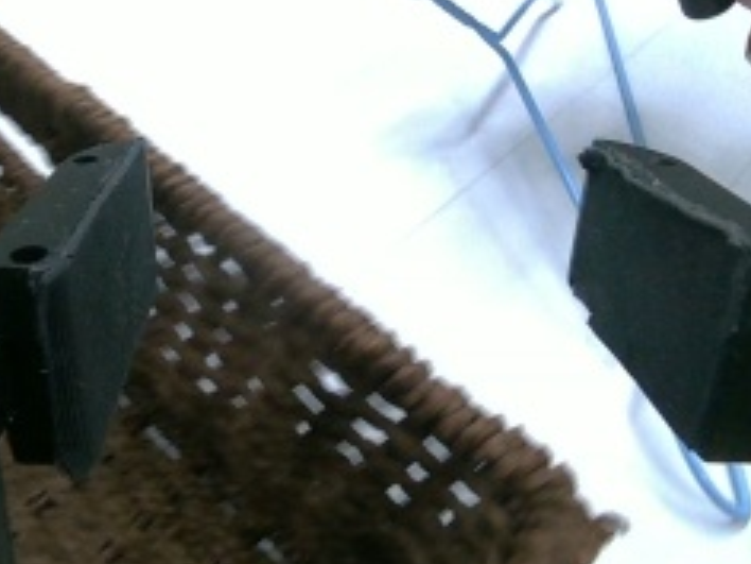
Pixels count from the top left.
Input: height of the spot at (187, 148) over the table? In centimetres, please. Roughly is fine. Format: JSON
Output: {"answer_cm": 0}
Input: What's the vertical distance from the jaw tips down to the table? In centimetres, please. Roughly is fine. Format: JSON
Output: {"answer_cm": 15}
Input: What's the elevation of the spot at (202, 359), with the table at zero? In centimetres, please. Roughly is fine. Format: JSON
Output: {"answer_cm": 7}
